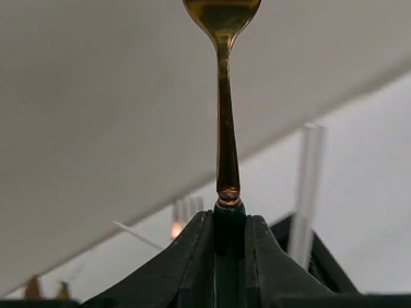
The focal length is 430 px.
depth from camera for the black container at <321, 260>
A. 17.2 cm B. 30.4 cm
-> B.
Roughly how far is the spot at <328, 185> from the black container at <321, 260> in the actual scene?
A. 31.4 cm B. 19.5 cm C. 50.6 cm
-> B.
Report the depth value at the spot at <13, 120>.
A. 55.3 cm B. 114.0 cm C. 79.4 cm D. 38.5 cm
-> D.
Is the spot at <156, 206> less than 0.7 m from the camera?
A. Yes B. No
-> A.
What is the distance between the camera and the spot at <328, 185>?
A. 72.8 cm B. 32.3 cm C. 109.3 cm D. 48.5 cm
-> D.
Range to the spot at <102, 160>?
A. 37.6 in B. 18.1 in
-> B.
